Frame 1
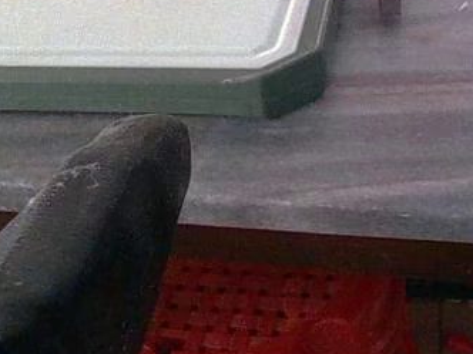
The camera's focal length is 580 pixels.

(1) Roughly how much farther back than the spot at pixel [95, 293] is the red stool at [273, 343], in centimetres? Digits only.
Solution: 39.4
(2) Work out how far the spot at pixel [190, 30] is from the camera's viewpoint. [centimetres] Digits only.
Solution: 25.6
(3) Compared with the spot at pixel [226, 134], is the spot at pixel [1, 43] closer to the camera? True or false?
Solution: False.
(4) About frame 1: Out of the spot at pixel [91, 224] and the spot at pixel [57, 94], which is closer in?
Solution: spot at pixel [91, 224]
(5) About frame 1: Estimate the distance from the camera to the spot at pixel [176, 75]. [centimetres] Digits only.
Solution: 23.3
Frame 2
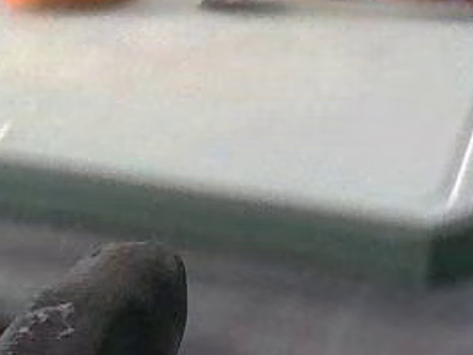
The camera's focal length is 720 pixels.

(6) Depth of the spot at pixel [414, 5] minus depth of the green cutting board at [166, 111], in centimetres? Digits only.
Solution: 13.5
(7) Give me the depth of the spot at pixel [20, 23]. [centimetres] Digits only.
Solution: 46.3
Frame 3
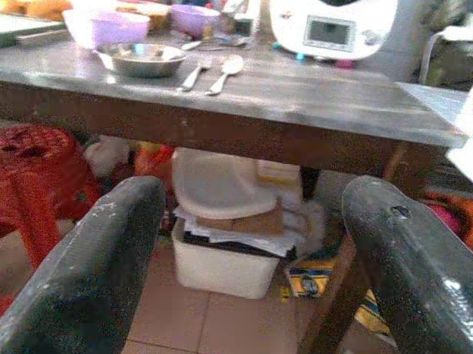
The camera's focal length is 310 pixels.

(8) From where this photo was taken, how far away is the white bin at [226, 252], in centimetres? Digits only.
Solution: 88.9
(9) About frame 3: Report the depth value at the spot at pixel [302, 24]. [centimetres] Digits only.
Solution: 75.5
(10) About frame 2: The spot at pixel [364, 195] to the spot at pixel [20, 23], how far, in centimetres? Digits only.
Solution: 29.5
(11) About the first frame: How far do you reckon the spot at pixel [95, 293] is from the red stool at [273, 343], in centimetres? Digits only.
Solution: 41.3
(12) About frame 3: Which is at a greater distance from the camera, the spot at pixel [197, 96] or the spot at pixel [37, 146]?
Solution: spot at pixel [37, 146]
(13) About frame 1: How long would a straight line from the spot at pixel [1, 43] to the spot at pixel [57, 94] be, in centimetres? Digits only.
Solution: 4.8
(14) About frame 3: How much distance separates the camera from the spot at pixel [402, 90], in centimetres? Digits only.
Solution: 61.2
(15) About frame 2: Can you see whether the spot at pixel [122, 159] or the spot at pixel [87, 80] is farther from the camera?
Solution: spot at pixel [87, 80]
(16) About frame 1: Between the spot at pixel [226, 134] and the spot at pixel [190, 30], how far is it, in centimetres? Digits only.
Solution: 5.6
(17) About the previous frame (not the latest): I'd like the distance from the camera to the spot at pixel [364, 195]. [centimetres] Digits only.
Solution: 24.3
